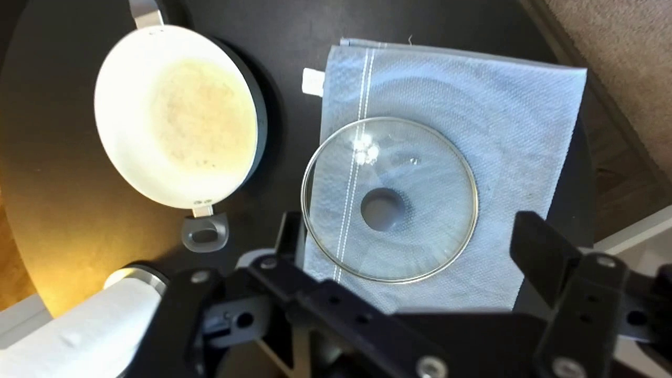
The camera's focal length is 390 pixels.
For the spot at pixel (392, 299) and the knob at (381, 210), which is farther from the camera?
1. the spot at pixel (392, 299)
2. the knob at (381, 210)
1. the spot at pixel (392, 299)
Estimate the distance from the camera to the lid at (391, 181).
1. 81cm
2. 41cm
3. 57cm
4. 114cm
3. 57cm
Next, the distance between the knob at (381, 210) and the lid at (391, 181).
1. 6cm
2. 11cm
1. 6cm
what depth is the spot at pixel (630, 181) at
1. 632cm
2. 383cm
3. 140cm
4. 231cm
3. 140cm
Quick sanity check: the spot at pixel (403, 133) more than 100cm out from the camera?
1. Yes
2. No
2. No
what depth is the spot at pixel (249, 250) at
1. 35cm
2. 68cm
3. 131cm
2. 68cm
